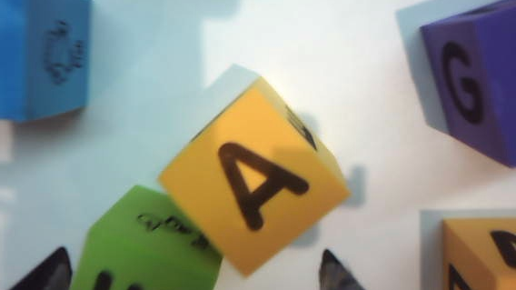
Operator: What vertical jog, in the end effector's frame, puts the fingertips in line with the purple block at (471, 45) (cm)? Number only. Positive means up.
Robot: +3.0
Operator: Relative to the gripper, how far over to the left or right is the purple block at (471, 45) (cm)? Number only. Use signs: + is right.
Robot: +8.4
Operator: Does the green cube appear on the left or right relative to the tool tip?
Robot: left
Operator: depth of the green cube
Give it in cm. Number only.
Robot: 15.3
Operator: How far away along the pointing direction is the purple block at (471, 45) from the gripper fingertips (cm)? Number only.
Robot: 5.9
